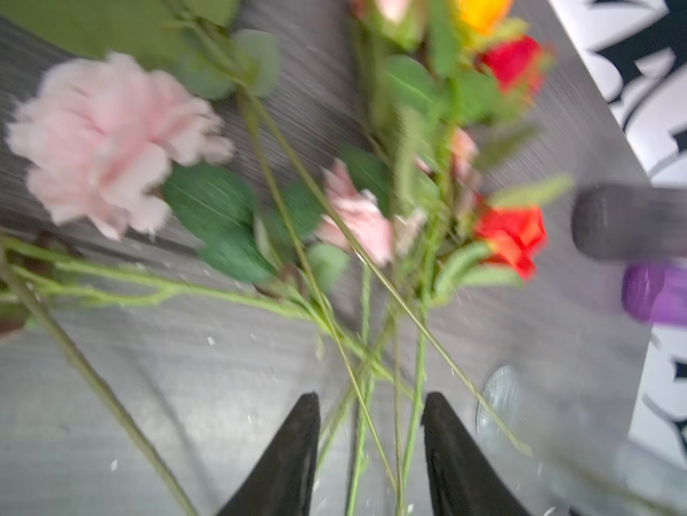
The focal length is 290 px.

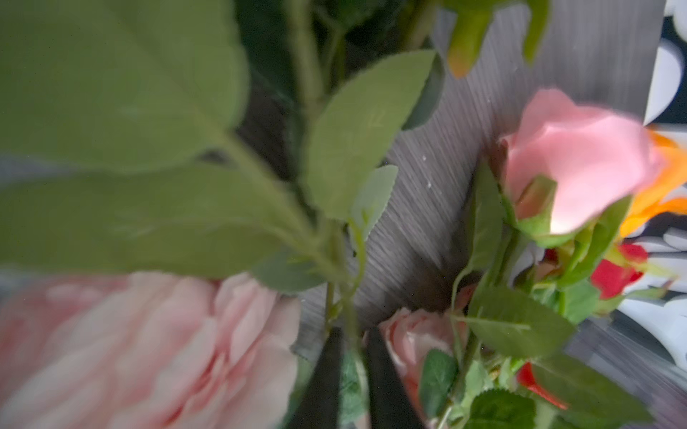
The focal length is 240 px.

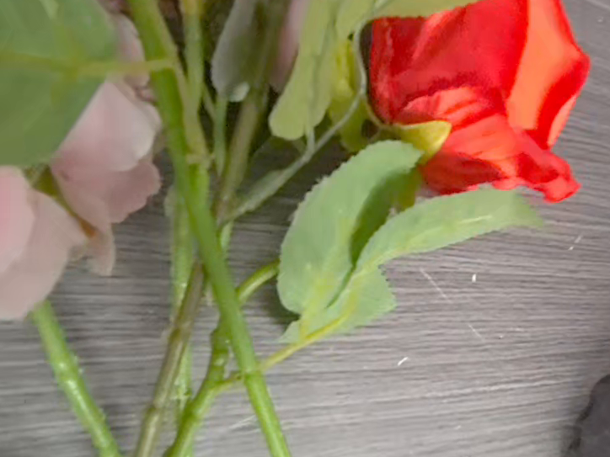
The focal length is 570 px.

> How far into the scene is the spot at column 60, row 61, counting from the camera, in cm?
It's roughly 11.8 centimetres from the lens.
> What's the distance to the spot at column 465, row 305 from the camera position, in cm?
Around 21.6 centimetres.
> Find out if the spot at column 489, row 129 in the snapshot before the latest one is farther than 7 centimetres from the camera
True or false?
True.
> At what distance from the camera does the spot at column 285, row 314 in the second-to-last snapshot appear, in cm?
Approximately 7.8 centimetres.
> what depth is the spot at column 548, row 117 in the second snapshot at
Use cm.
That's 11.2 centimetres.
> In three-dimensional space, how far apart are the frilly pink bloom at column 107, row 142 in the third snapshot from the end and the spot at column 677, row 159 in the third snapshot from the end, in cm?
approx 79.4 centimetres
